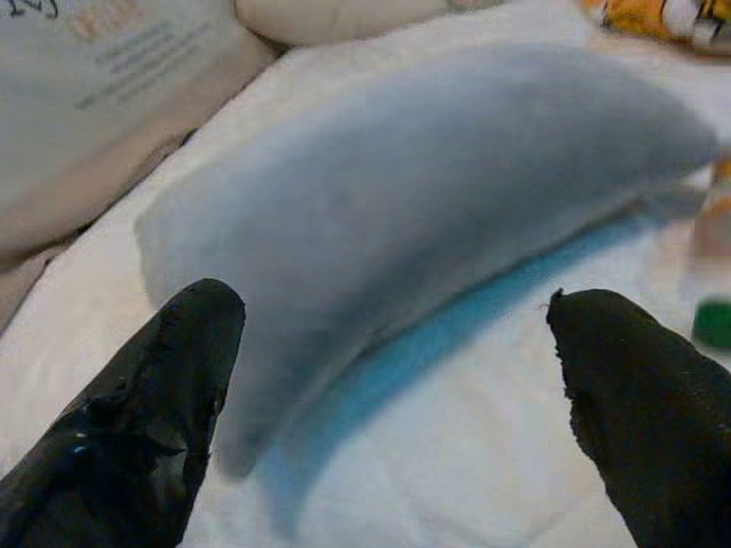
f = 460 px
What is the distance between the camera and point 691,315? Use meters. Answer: 0.291
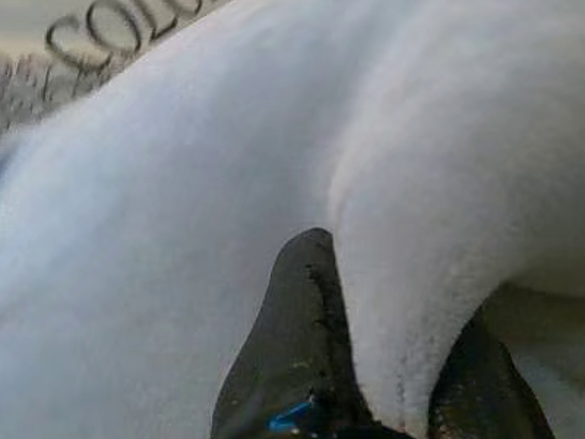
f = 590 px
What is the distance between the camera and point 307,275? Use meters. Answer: 0.070
